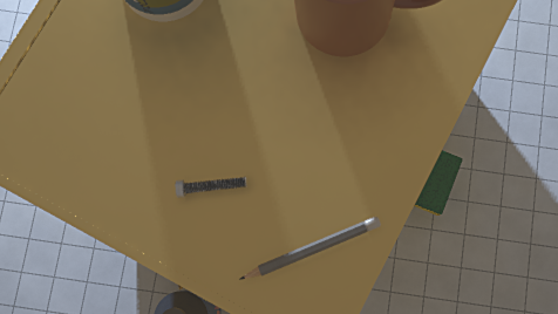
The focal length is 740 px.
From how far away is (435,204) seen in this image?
3.313 ft

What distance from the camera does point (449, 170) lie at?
101.6 centimetres

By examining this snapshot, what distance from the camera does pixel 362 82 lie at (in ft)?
1.75

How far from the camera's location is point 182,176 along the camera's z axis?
53.0 centimetres

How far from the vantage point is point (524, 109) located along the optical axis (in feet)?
3.45

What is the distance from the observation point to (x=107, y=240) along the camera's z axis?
526mm

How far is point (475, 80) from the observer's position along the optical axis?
0.53 m

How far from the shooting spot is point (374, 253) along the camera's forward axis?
512 mm

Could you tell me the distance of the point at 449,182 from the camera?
1.01m
